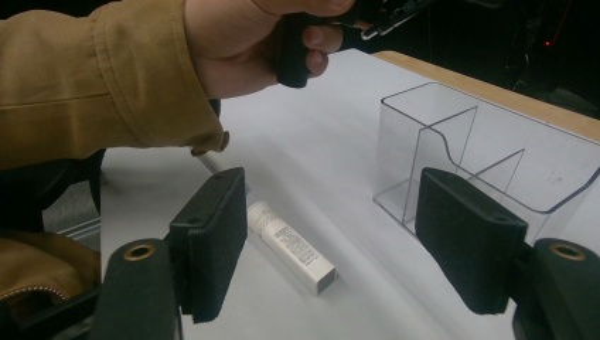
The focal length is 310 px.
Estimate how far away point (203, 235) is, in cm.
6.6
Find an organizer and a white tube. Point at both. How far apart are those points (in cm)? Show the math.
Organizer: at (493, 131), depth ~ 22.5 cm
White tube: at (312, 267), depth ~ 21.5 cm
Offset across the image ~ 16.5 cm
Depth offset = 22.5 - 21.5 = 1.0 cm
Total distance = sqrt(offset across the image**2 + depth offset**2) = sqrt(16.5**2 + 1.0**2) = 16.5 cm
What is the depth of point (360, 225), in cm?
26.9
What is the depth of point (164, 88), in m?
0.220
